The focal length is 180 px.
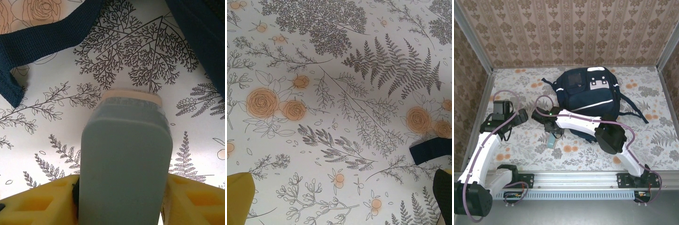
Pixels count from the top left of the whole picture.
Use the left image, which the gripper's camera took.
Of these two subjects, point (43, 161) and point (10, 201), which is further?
point (43, 161)

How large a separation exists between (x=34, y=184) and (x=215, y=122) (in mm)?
140

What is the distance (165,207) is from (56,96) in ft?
0.32

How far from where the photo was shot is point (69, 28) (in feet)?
0.38

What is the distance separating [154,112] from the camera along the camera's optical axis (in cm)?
7.1

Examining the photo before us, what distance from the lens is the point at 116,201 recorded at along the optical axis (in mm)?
70

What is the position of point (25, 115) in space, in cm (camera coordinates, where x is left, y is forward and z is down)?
(6.4, 13.5, 0.2)

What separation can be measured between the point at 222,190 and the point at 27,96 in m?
0.13

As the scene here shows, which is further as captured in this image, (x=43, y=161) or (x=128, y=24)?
(x=43, y=161)

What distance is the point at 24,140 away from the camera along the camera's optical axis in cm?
13.8

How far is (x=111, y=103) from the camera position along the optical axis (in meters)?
0.08

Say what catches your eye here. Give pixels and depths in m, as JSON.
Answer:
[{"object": "grey-blue case", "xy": [126, 159], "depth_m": 0.065}]

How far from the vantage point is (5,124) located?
0.14m

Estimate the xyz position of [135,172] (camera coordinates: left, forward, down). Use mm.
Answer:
(-8, 66, 22)

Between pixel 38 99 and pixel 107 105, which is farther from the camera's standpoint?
pixel 38 99

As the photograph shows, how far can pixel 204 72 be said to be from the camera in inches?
4.56

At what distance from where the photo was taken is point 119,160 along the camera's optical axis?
0.215 feet
